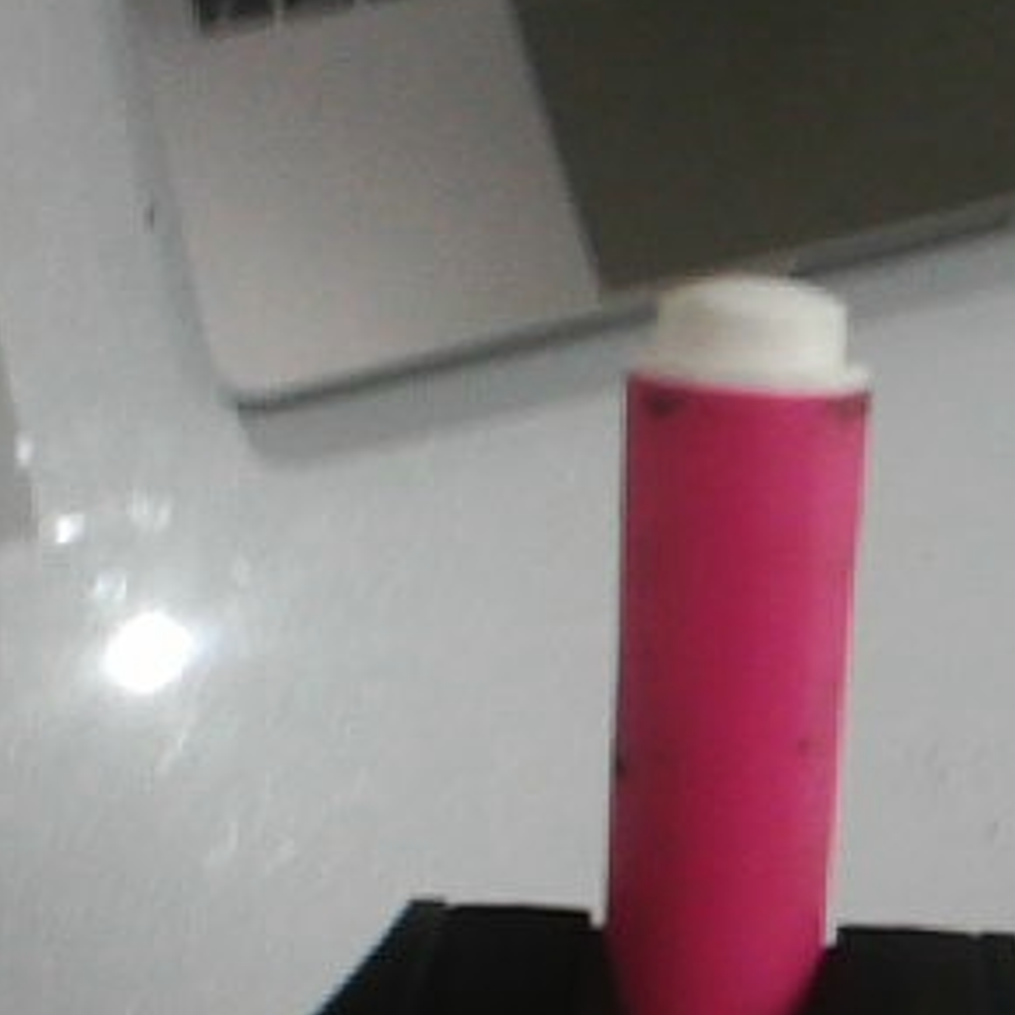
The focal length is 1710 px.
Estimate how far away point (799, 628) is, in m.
0.099
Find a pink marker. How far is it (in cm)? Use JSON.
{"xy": [750, 404], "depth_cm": 9.5}
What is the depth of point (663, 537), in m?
0.098
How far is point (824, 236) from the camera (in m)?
0.387
